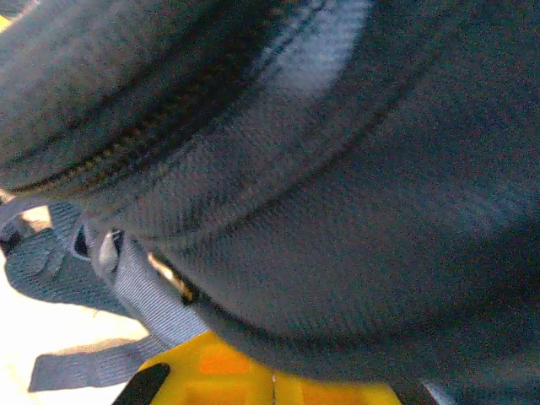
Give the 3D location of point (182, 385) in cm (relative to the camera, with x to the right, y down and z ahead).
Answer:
(-1.6, 3.2, 5.8)

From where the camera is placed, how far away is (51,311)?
0.864 feet

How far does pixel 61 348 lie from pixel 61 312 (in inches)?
1.08

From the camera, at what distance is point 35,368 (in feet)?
0.819

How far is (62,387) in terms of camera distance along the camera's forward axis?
23.5cm

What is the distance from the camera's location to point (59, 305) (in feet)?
0.861

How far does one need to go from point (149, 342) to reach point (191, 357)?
183 millimetres

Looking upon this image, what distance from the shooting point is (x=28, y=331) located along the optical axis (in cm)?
26.5

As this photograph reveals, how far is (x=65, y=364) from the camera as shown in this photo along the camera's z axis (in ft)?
0.792

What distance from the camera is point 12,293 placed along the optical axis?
0.935 ft

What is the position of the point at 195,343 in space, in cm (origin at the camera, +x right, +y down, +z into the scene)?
(-1.7, 3.1, 7.2)

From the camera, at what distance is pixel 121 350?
229mm

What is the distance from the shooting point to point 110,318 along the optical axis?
24.2 centimetres

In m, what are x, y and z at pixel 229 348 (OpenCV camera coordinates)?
(-0.009, 0.032, 0.071)
